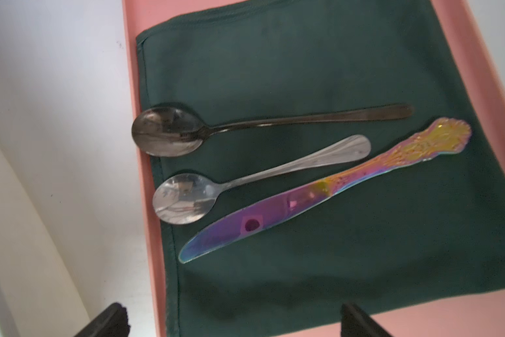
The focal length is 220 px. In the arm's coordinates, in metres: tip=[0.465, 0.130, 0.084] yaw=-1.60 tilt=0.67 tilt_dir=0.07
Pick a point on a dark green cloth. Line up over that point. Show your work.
Dark green cloth: pixel (426, 234)
Going straight down, the gripper lands at: (238, 284)
Error right in the picture: about 0.127 m
Error up in the picture: about 0.033 m
Picture right, in the arm's axes = (cos(yaw), sin(yaw)) = (cos(-1.60), sin(-1.60)) = (-0.029, -1.000)
Picture up, in the arm's axes = (-sin(yaw), cos(yaw)) = (1.000, -0.029)
Move = error right * picture right + error up * picture up = 0.127 * (-0.029, -1.000) + 0.033 * (1.000, -0.029) = (0.029, -0.128) m
Target = tip + move = (0.465, 0.130) + (0.029, -0.128) = (0.494, 0.002) m
Distance to move = sqrt(0.029^2 + (-0.128)^2) = 0.131 m
Lined up before the move (within 0.02 m)? 0.131 >= 0.02, so no
